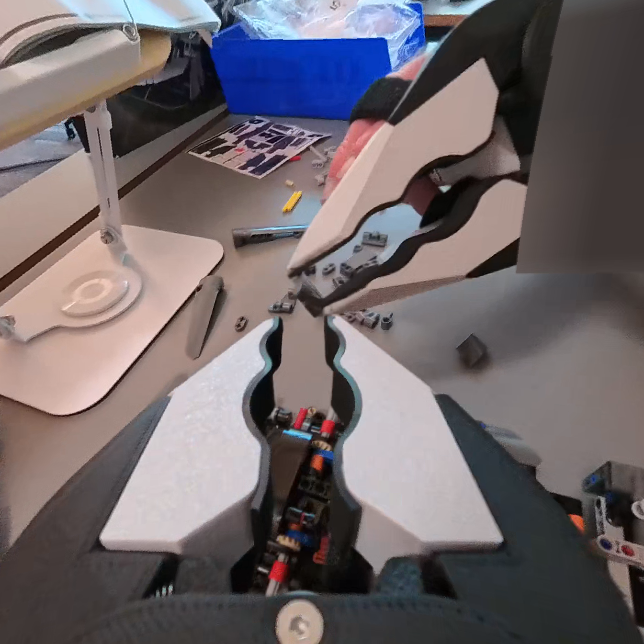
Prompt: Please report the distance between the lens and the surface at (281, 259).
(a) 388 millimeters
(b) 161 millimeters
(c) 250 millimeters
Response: a

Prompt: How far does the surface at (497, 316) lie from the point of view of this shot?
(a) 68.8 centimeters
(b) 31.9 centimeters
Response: b

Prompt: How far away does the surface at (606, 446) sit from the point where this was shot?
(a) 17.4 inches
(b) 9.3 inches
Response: b

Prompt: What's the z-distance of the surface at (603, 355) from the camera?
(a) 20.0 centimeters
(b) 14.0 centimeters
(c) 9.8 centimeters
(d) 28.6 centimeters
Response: d

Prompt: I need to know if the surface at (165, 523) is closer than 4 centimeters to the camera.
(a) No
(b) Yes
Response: a

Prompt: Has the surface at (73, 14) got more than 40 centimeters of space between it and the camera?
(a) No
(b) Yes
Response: a

